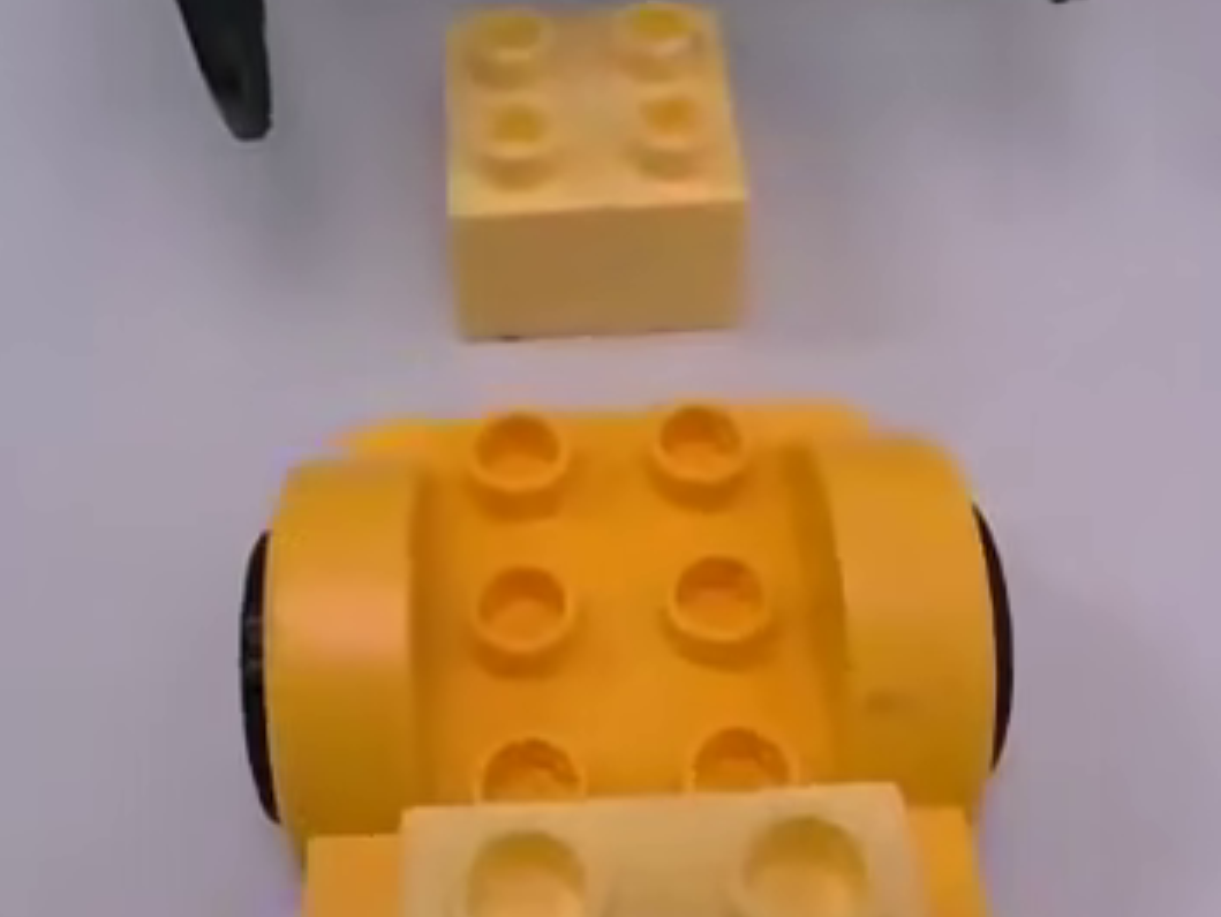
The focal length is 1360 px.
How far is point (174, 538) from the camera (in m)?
0.15
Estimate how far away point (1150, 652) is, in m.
0.14
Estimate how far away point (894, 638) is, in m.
0.11
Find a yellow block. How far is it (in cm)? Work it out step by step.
Pixel: (686, 596)
Edge pixels: (263, 632), (992, 597)
Apparent size = √((992 − 263)² + (632 − 597)²) = 730 px
True size ≈ 5.7 cm
Depth = focal length × true size / apparent size = 1360 × 5.7 / 730 = 10.6 cm
